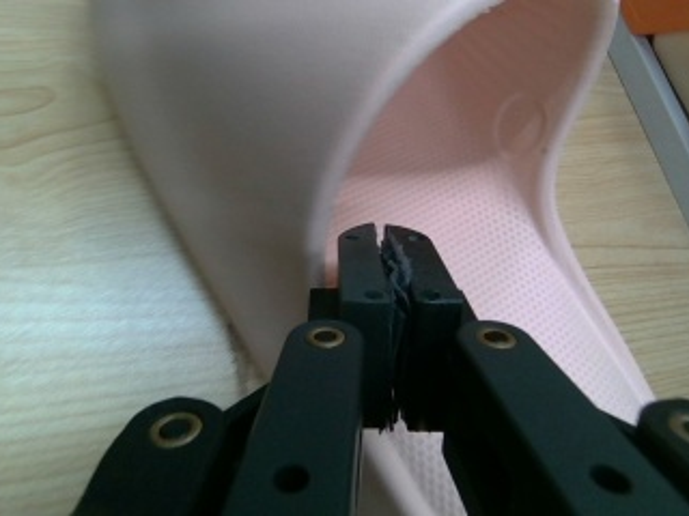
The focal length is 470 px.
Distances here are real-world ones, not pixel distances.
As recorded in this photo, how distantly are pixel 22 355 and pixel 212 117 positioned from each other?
0.237 ft

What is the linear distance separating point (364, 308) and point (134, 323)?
0.070 metres

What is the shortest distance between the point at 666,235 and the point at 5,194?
0.235 m

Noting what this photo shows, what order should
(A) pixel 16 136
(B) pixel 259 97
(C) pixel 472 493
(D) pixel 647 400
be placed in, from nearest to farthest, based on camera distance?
(C) pixel 472 493, (B) pixel 259 97, (A) pixel 16 136, (D) pixel 647 400

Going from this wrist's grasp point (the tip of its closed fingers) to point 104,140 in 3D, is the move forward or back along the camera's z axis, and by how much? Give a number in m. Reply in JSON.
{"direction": "forward", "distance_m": 0.019}

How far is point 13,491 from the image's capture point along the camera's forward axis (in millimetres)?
100

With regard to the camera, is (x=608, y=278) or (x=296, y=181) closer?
(x=296, y=181)

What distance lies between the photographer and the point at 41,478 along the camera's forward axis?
102 millimetres

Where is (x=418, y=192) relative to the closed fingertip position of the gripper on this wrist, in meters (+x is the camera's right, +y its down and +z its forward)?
(0.016, -0.023, 0.038)

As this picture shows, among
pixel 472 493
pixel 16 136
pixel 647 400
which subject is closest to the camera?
pixel 472 493

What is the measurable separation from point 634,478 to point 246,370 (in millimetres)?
94

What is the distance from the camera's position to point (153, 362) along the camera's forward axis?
0.117m

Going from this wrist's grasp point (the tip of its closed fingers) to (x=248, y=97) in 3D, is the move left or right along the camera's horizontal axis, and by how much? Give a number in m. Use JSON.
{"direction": "left", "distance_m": 0.027}

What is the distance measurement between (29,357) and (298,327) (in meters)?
0.075

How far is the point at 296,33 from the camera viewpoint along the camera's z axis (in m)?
0.087

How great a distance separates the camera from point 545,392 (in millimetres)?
62

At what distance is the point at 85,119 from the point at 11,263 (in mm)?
45

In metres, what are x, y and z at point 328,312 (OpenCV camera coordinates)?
(-0.003, 0.010, 0.087)

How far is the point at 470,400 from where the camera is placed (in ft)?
0.226

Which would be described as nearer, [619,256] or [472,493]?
[472,493]

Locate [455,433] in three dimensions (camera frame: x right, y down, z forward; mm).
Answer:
(19, 29, 79)

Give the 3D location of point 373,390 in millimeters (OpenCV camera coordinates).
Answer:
(5, 23, 82)

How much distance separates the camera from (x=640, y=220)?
0.194 meters

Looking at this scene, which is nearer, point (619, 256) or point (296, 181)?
point (296, 181)

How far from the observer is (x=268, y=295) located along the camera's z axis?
0.098 meters

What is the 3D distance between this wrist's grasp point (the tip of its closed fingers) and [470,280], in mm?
47

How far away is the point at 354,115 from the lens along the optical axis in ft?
0.280
